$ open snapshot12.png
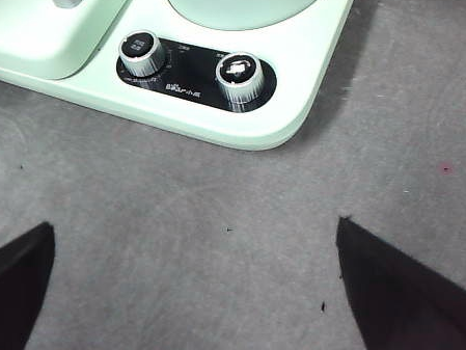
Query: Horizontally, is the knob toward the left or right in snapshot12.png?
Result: left
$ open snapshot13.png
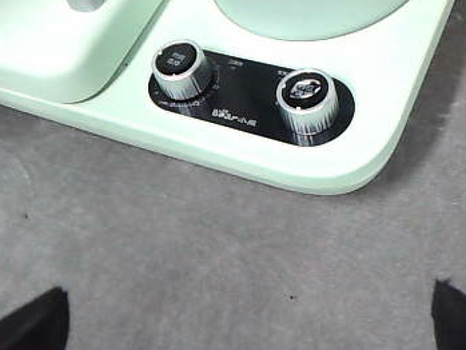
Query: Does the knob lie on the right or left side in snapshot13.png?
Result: right
